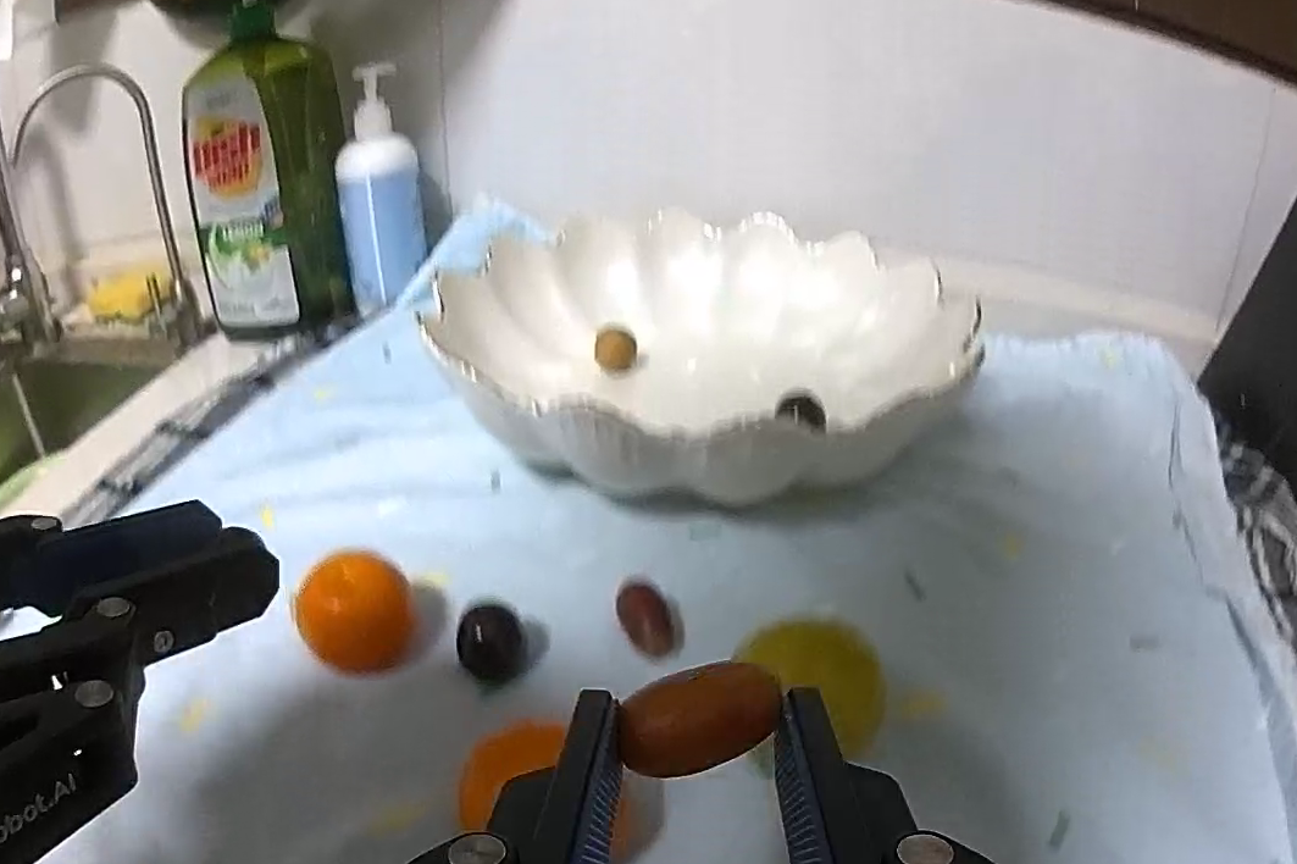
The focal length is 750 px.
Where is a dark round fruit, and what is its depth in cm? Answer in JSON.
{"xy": [493, 649], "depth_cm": 24.3}
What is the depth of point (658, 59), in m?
0.44
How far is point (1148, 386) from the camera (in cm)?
41.0
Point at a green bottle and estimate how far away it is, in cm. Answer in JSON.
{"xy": [262, 104], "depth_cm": 38.1}
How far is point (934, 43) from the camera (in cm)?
39.8
